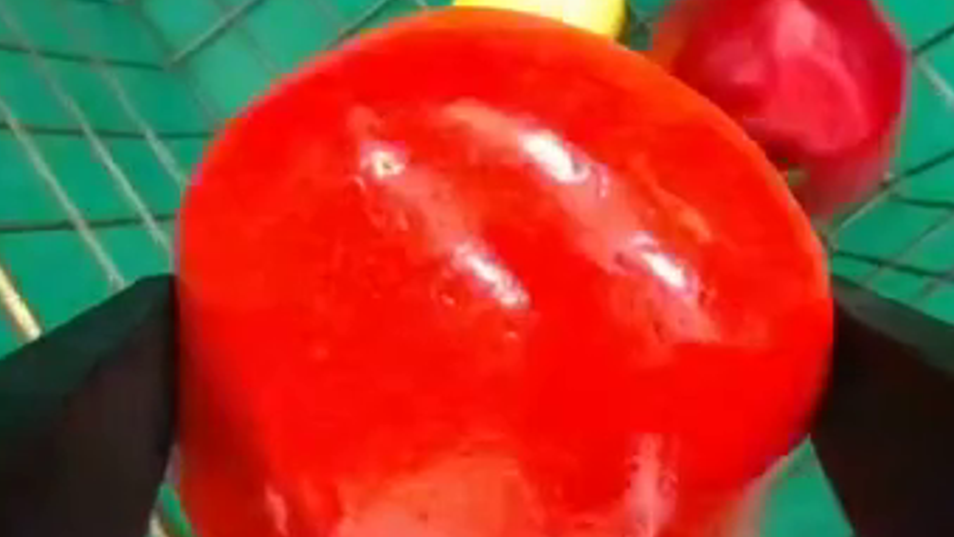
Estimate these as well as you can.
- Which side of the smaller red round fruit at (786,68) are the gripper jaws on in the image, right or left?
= left
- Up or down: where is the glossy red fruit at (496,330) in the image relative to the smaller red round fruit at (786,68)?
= down
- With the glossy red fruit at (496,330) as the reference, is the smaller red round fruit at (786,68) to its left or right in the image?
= right
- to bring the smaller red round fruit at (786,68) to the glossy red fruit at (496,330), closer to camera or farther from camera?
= closer
